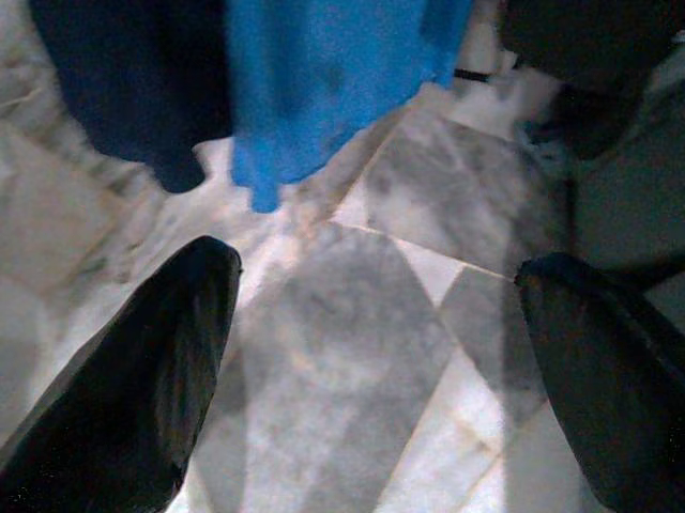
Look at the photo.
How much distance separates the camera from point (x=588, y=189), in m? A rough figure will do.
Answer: Its depth is about 0.75 meters.
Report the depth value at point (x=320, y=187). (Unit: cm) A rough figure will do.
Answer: The depth is 80 centimeters.
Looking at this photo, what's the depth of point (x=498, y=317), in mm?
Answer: Roughly 737 millimeters from the viewpoint.
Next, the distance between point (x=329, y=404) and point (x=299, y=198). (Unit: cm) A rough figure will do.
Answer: roughly 36 centimeters
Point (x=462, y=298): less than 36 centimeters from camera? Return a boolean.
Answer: false
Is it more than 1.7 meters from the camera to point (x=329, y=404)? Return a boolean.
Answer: false
